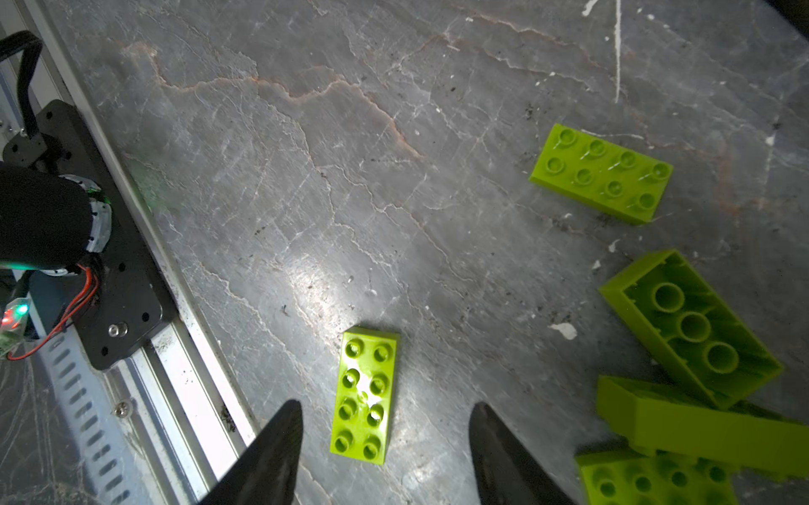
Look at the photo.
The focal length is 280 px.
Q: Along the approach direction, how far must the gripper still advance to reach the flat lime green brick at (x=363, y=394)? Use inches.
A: Approximately 2 inches.
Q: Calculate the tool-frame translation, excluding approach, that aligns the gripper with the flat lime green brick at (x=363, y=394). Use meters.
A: Left by 0.01 meters / down by 0.05 meters.
